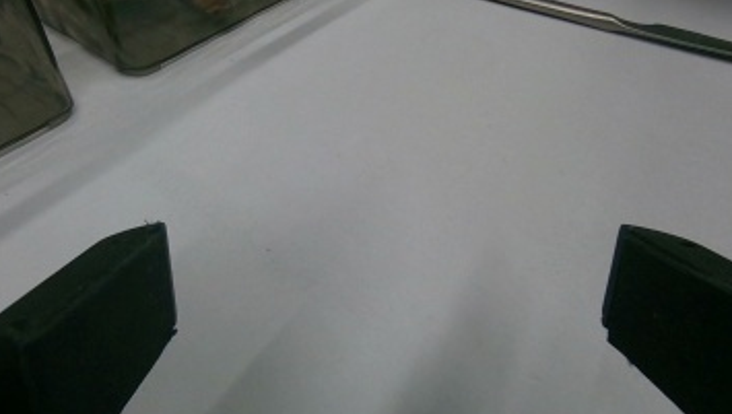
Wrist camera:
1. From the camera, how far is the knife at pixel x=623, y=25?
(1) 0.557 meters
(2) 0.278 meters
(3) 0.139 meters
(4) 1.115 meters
(2)
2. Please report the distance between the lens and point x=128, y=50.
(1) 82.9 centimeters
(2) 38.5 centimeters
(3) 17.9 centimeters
(3)
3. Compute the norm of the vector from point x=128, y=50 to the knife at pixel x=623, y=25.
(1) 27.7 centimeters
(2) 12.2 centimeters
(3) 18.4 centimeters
(1)
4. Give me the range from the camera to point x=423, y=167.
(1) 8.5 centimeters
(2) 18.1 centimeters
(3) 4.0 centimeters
(2)
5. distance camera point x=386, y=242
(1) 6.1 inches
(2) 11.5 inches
(1)
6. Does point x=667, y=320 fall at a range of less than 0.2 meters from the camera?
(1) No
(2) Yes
(2)
